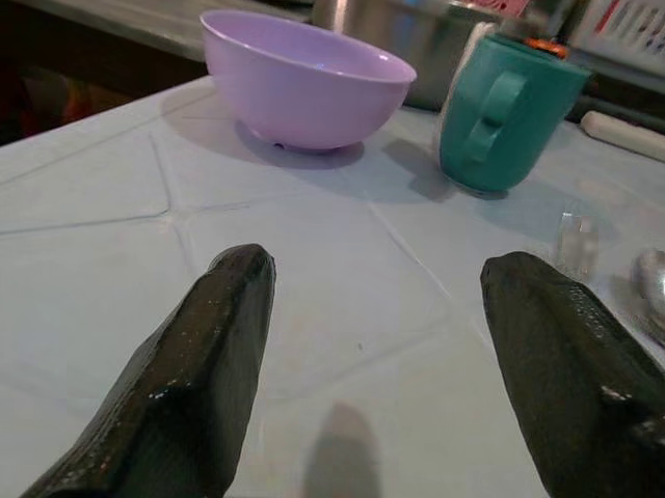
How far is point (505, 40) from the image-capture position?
286mm

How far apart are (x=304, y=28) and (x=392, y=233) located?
202mm

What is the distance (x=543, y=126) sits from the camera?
0.263 m

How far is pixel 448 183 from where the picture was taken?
0.994 feet

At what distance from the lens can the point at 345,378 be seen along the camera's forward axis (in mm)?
145

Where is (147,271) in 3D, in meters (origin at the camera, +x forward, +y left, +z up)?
(0.160, 0.071, -0.011)

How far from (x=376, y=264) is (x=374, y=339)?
4.9cm

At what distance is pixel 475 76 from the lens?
275mm

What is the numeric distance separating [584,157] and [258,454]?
1.590 feet

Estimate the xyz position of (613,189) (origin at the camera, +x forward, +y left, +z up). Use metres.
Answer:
(0.400, -0.265, 0.050)

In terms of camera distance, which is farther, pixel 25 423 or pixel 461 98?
pixel 461 98

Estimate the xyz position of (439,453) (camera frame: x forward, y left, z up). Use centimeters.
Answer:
(13.2, -3.3, -6.6)

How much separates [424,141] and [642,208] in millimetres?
204

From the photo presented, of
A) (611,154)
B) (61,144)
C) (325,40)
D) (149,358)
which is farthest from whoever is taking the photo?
(611,154)

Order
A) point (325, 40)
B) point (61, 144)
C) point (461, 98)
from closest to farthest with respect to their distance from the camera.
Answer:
point (61, 144)
point (461, 98)
point (325, 40)

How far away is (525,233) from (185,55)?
40.2 centimetres

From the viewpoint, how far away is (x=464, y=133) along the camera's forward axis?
0.944 ft

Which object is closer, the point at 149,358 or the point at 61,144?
the point at 149,358

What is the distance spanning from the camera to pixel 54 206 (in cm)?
17.6

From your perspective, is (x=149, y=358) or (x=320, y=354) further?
(x=320, y=354)

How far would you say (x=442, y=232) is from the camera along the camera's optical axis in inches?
9.64

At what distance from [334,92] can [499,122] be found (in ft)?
0.341

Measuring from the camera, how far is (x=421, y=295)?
193 millimetres
